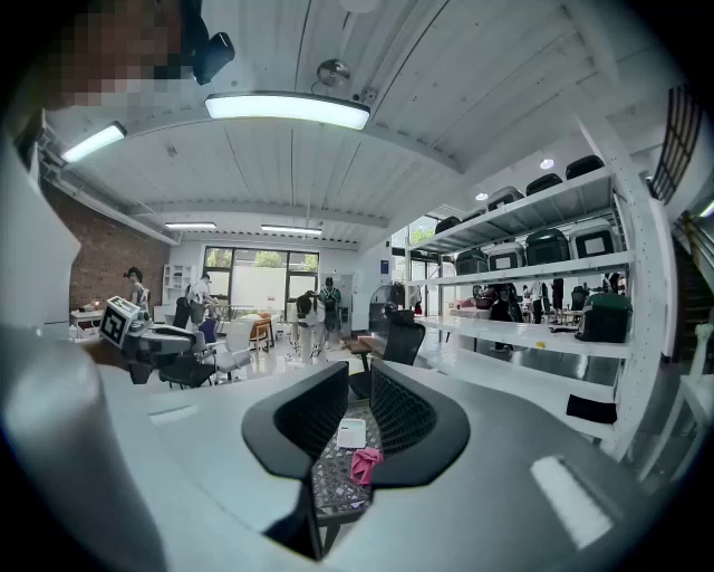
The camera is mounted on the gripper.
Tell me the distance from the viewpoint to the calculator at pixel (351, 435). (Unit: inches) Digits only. 22.7
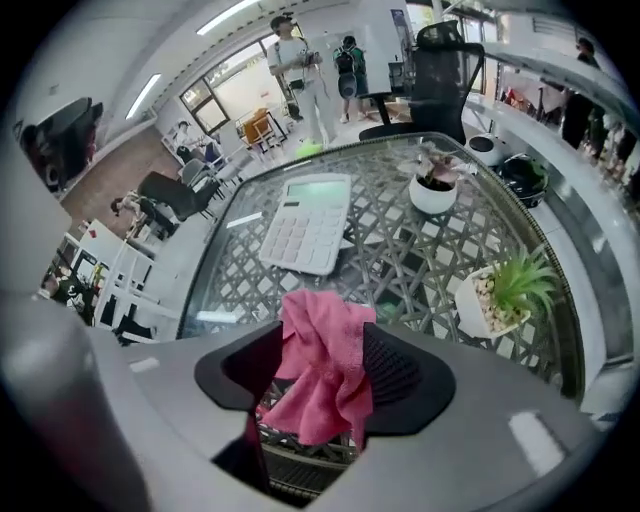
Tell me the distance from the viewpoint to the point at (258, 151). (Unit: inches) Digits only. 99.6
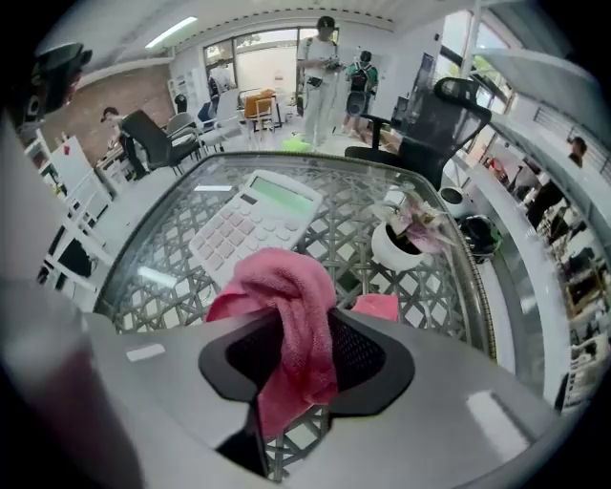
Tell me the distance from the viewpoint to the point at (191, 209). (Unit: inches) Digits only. 8.8
